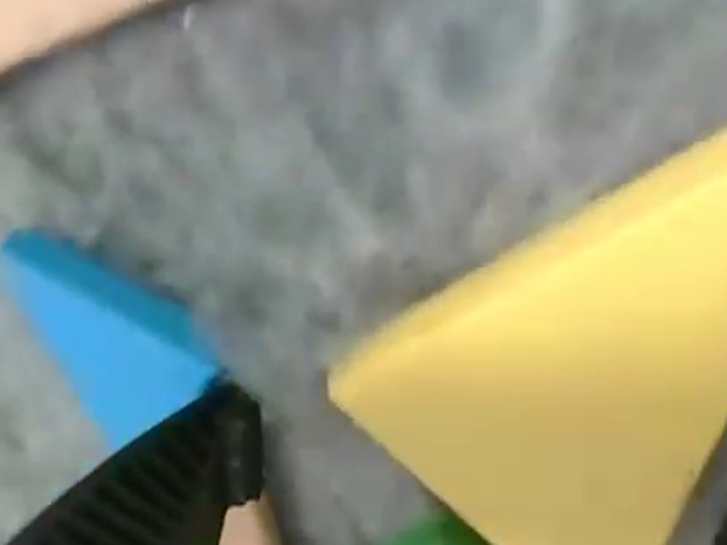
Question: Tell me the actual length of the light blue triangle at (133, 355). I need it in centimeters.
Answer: Somewhere around 3.0 centimeters.

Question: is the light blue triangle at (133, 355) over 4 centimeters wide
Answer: No.

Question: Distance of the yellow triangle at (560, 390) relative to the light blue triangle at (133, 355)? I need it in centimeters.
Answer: Somewhere around 5.7 centimeters.

